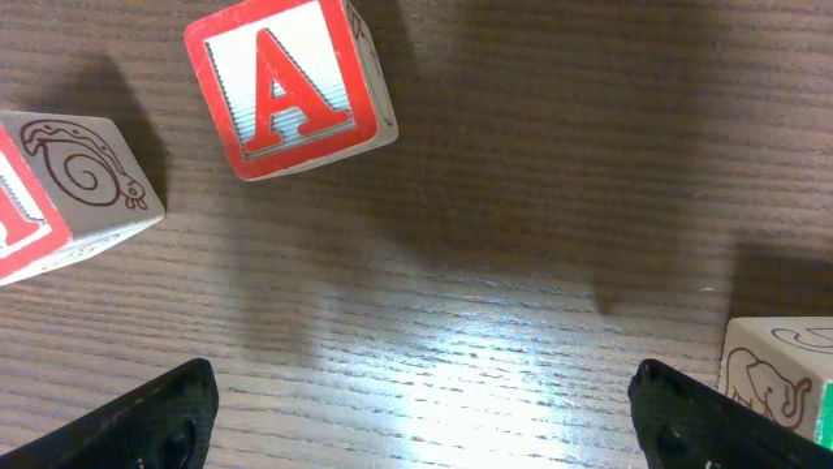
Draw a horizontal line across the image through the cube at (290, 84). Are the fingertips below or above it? below
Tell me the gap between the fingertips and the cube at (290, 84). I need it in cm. 6.8 cm
